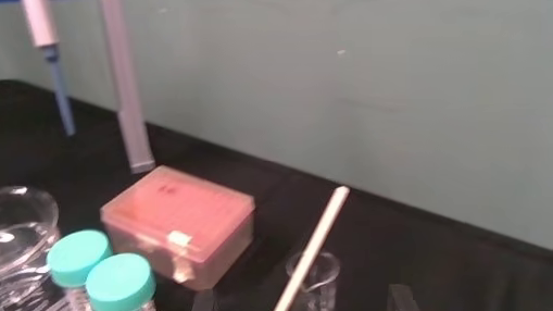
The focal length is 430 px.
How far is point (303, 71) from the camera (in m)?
0.794
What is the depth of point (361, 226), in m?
0.449
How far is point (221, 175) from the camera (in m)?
0.531
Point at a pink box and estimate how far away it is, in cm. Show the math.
Position in the image: (185, 222)
Opposite edges: (120, 194), (242, 252)
Span in pixels = sqrt((242 - 120)^2 + (252 - 194)^2) = 135 px
Real span ≈ 12.8 cm
Distance from the camera = focal length * real span / span in pixels = 430 * 12.8 / 135 = 40.8 cm
